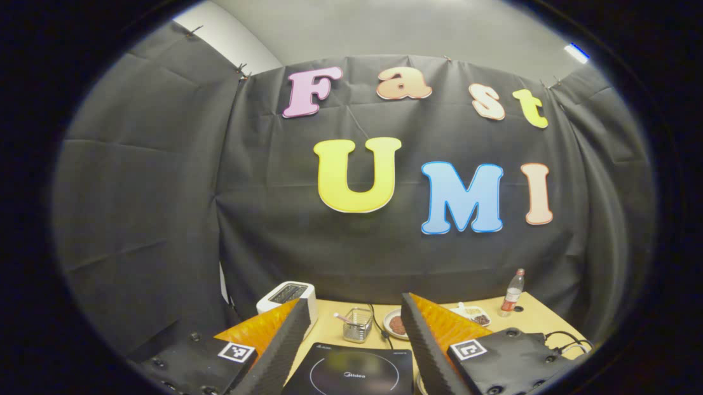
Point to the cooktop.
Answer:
(349, 385)

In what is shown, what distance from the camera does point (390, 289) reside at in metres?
0.82

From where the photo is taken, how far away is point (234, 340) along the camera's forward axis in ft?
0.23

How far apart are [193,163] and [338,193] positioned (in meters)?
0.71

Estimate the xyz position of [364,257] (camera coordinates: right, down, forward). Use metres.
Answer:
(0.057, 0.291, 0.832)

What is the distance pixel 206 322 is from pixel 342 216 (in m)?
0.92

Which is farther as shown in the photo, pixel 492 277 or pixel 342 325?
pixel 492 277

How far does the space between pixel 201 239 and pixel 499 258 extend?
4.610 ft

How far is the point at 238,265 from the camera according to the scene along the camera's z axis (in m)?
0.87

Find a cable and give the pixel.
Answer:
[576, 340]

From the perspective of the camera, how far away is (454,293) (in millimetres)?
763

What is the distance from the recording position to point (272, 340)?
0.08 metres

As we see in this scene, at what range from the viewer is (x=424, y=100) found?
81.0cm

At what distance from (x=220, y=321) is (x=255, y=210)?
708 mm

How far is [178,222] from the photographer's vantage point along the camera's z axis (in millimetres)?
630

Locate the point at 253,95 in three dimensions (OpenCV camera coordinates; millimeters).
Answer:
(-556, -679, 931)

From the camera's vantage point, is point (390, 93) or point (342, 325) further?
point (390, 93)

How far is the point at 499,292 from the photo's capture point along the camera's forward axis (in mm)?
713

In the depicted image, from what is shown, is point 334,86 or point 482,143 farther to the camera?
point 334,86
